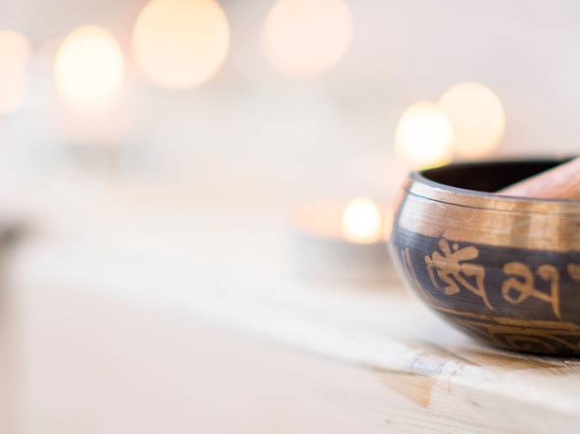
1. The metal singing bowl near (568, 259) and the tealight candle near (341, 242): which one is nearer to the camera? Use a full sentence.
The metal singing bowl near (568, 259) and the tealight candle near (341, 242) differ in depth, and the closer of them is the metal singing bowl.
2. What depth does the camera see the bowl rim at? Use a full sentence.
The camera is separated from the bowl rim by 13.7 inches.
